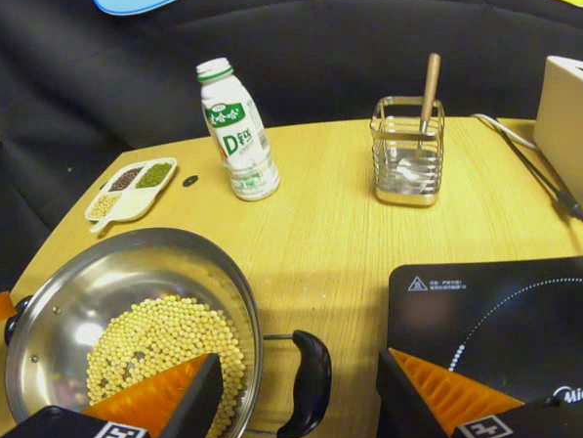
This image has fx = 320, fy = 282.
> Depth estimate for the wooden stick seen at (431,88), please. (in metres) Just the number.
0.321
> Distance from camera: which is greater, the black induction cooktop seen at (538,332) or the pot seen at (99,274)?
pot
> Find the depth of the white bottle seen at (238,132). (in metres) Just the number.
0.337
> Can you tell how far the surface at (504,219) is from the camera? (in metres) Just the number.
0.290
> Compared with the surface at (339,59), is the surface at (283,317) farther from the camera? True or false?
False.
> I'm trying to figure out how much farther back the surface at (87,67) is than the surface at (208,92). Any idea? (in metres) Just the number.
0.204
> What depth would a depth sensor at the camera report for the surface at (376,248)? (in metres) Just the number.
0.305
